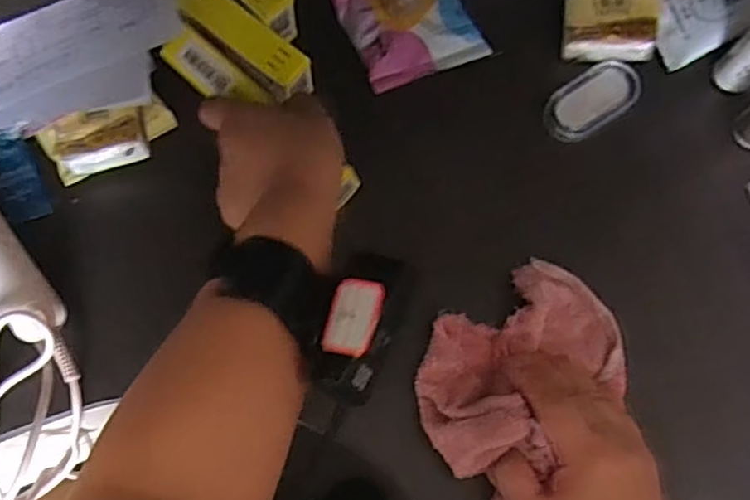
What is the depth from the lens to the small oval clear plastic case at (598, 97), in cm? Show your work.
Opposite edges: (548, 129), (636, 71)
True size across the view ≈ 7.3 cm
Size in pixels = sqrt((636 - 548)^2 + (129 - 71)^2) = 105 px
Focal length ≈ 660 px
Distance = focal length * true size / size in pixels = 660 * 7.3 / 105 = 45.9 cm
